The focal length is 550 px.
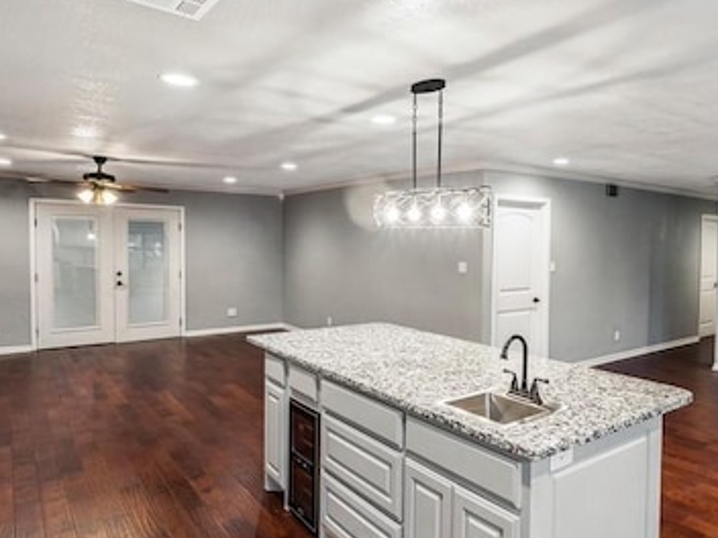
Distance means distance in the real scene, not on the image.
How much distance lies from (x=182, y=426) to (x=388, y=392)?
2.96 metres

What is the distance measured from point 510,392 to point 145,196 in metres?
7.38

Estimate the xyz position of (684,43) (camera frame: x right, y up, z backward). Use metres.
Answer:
(1.34, 0.93, -2.10)

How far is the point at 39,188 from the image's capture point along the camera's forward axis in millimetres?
7767

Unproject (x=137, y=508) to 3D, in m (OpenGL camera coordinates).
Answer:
(-1.23, -1.36, -3.29)

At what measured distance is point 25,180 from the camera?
24.0ft

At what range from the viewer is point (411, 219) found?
3130mm

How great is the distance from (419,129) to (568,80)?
145cm

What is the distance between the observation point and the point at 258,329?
939 centimetres

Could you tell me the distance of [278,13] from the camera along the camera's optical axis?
2054mm

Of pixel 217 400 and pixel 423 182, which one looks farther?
pixel 423 182

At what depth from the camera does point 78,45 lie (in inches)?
99.4

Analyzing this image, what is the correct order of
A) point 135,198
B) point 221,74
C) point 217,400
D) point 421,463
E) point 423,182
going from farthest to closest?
1. point 135,198
2. point 423,182
3. point 217,400
4. point 221,74
5. point 421,463

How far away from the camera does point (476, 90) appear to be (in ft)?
9.50

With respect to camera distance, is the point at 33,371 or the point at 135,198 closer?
the point at 33,371

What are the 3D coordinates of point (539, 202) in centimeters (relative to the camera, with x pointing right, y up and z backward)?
(207, 75, -598)

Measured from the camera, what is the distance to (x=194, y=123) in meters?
4.05

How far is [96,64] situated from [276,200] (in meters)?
6.75

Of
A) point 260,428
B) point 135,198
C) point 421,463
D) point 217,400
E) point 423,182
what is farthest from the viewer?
point 135,198

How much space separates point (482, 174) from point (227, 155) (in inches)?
102

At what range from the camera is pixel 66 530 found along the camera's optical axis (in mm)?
3066

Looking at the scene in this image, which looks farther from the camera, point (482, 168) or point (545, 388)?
point (482, 168)

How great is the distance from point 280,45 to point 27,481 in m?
3.13
